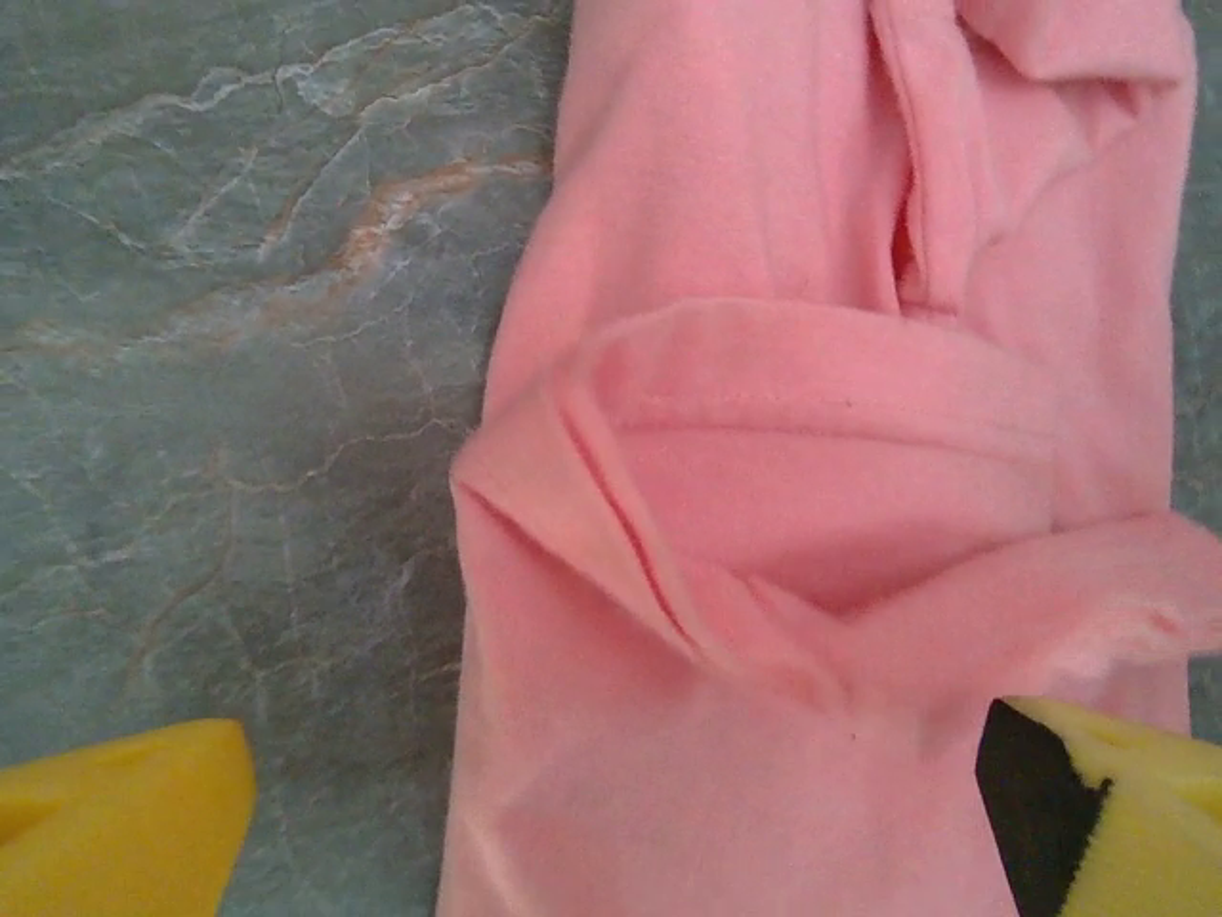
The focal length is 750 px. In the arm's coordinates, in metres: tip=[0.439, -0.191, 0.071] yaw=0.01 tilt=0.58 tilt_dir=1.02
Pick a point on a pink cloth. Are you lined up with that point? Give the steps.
Pink cloth: at (812, 478)
Where the gripper would land: (554, 682)
Offset right in the image ~ 0.048 m
Offset up in the image ~ 0.033 m
Image right, in the arm's axes = (cos(yaw), sin(yaw)) = (cos(0.01), sin(0.01)) = (1.000, 0.010)
Image up, in the arm's axes = (-sin(yaw), cos(yaw)) = (-0.010, 1.000)
Move = offset right * image right + offset up * image up = 0.048 * (1.000, 0.010) + 0.033 * (-0.010, 1.000) = (0.048, 0.033) m
New position = tip + move = (0.439, -0.191) + (0.048, 0.033) = (0.487, -0.158) m
Distance to move = sqrt(0.048**2 + 0.033**2) = 0.058 m
Lined up (within 0.02 m)? 0.058 >= 0.02, so no
